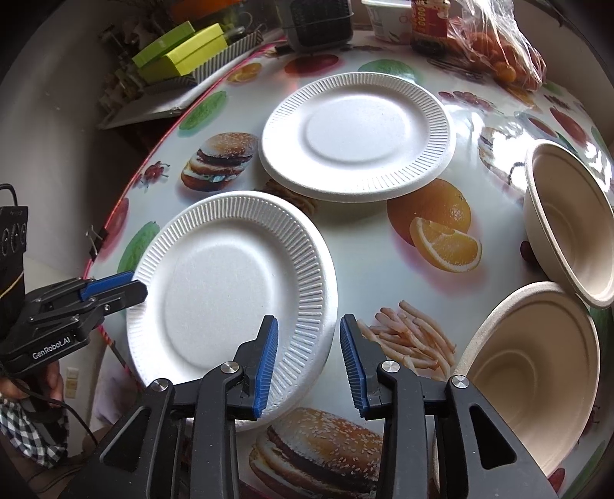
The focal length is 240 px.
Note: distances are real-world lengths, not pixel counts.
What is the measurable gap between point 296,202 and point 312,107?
0.386ft

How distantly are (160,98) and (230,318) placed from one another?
1.991ft

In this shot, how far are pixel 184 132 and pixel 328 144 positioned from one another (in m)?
0.23

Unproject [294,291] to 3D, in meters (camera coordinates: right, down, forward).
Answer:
(-0.007, 0.018, 0.141)

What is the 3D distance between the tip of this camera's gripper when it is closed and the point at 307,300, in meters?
0.01

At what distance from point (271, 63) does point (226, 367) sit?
43.8cm

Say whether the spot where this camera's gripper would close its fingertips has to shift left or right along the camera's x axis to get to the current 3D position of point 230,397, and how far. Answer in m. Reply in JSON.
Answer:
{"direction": "left", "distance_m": 0.026}

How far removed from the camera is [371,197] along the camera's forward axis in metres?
0.15

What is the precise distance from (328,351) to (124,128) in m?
1.15

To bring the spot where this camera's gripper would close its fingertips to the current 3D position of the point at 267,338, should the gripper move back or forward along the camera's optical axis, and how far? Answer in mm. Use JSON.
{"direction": "back", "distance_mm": 30}

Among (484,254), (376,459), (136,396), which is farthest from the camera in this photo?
(136,396)

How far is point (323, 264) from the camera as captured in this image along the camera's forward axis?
0.14 metres

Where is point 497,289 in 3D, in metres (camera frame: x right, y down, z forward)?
(0.129, 0.019, 0.120)

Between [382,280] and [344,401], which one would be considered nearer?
[344,401]

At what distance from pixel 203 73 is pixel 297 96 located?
32.8cm

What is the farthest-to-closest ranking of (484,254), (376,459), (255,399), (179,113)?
(179,113) > (484,254) > (376,459) > (255,399)

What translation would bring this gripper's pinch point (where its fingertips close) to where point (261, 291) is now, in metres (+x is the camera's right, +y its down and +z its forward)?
(-0.030, -0.017, 0.020)

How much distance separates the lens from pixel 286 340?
0.431 feet

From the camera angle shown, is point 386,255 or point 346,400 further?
point 386,255

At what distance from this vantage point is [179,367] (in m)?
0.15

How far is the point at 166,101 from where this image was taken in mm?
374

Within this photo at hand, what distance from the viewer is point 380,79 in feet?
0.61

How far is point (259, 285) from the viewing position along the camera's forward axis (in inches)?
5.96

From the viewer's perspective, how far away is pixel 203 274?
0.17 metres

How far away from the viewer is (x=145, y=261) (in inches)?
6.73

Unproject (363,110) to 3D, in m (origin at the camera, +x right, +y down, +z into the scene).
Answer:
(0.056, -0.145, 0.190)

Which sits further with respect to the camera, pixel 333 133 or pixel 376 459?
pixel 333 133
